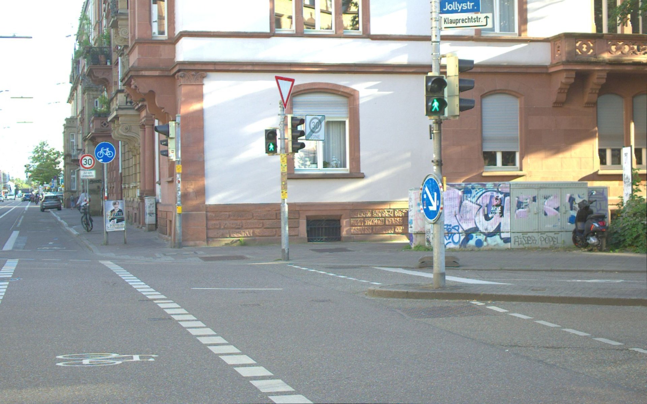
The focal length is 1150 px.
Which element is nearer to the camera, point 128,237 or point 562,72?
point 562,72

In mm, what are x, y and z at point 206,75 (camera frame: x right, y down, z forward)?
(-3065, -3241, 30660)

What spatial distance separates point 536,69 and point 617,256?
8609 millimetres

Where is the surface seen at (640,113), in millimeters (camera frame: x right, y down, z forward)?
(9258, -2426, 33512)

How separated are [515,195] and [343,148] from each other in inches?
239

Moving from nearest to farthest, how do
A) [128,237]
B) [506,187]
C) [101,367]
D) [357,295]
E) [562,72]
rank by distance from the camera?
1. [101,367]
2. [357,295]
3. [506,187]
4. [562,72]
5. [128,237]

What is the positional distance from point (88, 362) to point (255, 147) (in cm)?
2121

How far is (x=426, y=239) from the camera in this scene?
28244 mm

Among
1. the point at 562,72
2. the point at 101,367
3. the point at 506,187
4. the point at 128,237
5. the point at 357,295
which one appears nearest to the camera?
the point at 101,367

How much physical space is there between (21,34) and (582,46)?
31362mm

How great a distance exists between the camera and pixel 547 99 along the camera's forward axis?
32809mm

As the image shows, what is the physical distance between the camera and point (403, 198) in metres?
32.0

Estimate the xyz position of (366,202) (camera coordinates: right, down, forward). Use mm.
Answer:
(1248, 113, 31747)

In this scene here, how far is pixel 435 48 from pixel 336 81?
300 cm

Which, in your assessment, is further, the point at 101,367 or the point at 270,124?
the point at 270,124

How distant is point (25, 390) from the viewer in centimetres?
867

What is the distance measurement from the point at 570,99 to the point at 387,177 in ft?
18.8

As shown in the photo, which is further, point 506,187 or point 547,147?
point 547,147

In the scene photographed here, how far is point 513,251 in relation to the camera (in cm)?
2709

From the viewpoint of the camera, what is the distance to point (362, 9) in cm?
3741

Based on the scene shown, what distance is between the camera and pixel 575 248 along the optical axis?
27461mm

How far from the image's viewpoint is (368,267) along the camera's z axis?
78.6 ft

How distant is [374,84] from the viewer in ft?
104
